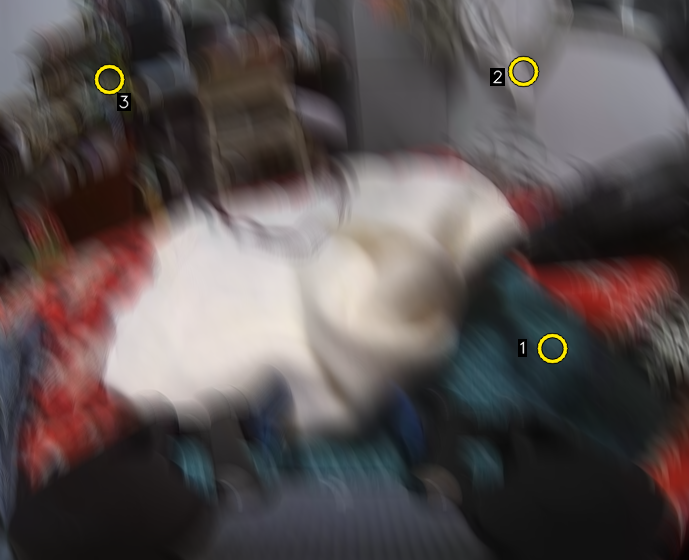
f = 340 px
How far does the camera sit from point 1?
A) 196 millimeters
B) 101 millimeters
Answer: A)
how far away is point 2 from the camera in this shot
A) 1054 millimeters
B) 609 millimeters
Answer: A)
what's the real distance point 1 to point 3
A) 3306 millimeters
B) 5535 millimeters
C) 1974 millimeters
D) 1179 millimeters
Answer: C)
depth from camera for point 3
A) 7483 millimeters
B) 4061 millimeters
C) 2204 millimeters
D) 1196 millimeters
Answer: D)
